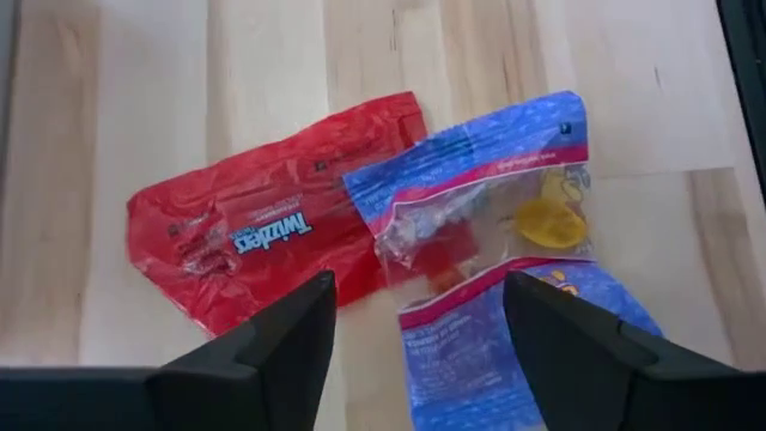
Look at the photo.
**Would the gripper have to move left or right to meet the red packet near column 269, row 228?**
Left, no doubt.

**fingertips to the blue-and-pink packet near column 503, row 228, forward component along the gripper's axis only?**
Estimated 1.4 centimeters.

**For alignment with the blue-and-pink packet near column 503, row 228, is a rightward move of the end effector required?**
Yes

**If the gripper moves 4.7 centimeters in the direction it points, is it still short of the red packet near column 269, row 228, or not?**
No

